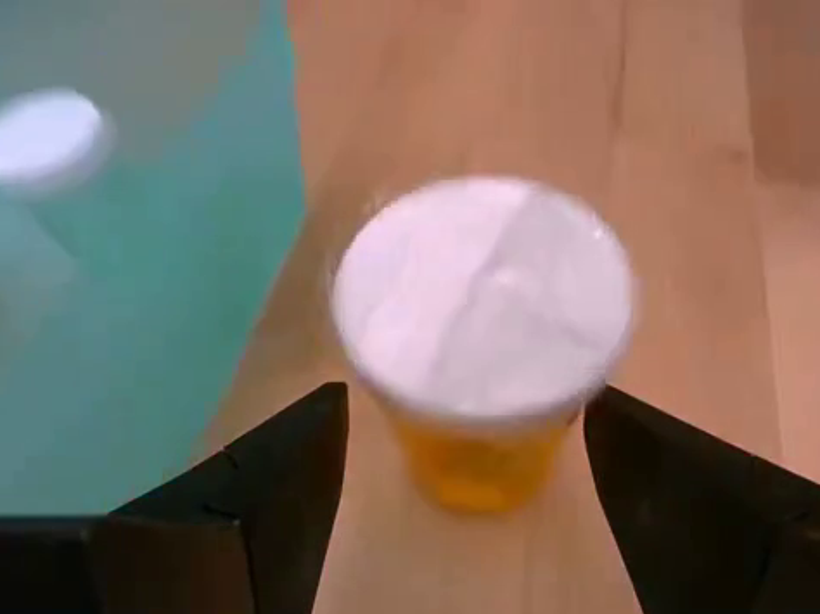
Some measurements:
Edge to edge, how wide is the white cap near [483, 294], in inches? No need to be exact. About 2 in.
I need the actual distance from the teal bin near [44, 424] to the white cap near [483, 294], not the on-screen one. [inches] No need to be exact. Roughly 5 in in a straight line.
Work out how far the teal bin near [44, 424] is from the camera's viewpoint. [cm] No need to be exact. It's about 15 cm away.
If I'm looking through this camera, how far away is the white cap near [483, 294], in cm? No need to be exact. The depth is 9 cm.
